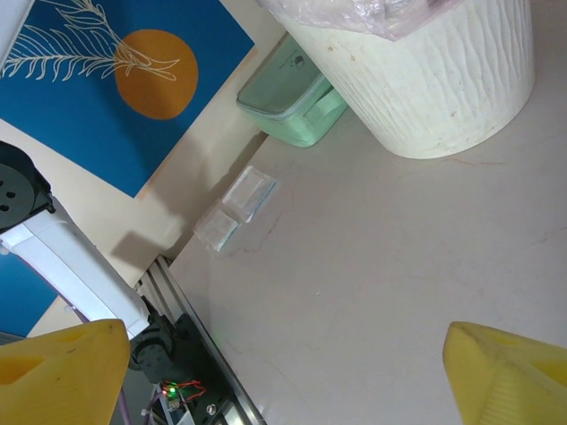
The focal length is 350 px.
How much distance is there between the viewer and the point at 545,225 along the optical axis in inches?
13.94

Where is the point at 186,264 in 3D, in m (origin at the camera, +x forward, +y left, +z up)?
(0.714, 0.197, -0.105)

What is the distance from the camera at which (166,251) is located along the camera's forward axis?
80.7cm

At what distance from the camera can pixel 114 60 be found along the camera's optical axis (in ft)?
2.02

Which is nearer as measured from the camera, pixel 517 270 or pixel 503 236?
pixel 517 270

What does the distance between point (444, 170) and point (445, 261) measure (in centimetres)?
12.9

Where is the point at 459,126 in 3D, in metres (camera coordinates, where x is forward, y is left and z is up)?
(0.424, -0.212, 0.104)

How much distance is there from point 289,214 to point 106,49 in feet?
1.41

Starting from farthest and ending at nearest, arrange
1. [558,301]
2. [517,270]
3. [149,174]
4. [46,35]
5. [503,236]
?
[149,174] → [46,35] → [503,236] → [517,270] → [558,301]

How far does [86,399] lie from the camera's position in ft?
0.25

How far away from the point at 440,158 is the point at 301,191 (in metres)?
0.23

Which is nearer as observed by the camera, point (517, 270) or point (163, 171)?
point (517, 270)

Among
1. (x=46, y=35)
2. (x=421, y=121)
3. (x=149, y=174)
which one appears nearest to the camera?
(x=421, y=121)

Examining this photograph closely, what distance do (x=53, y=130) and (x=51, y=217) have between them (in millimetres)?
337

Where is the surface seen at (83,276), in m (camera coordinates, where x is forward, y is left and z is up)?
(0.396, 0.227, -0.072)

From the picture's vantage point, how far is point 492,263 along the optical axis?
367 millimetres

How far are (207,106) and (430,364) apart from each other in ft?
2.03

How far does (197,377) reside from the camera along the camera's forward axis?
0.51m

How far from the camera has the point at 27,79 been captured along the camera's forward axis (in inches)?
22.09

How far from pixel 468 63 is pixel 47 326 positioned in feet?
2.84

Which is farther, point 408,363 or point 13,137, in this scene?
point 13,137

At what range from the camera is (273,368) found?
1.522 feet

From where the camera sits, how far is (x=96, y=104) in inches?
24.62
